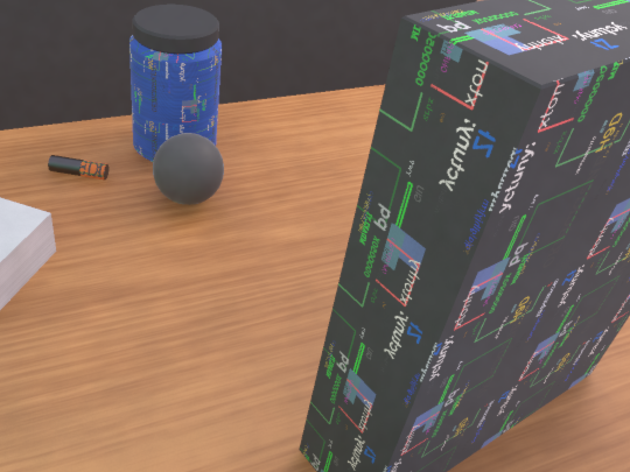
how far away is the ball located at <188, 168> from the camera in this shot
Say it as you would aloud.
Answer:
Fifty centimetres.
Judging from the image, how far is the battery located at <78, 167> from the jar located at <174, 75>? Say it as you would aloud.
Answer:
Twelve centimetres.
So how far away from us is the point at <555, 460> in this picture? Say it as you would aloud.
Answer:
Forty centimetres.
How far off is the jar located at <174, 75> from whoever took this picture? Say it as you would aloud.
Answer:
Fifty-two centimetres.
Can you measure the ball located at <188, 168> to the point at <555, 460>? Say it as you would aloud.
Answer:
Thirty-two centimetres.
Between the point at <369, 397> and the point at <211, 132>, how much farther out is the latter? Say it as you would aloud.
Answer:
Twenty-eight centimetres.
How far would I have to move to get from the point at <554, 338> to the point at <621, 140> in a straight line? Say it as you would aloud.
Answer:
Fourteen centimetres.
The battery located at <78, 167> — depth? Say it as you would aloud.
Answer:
Fifty-four centimetres.
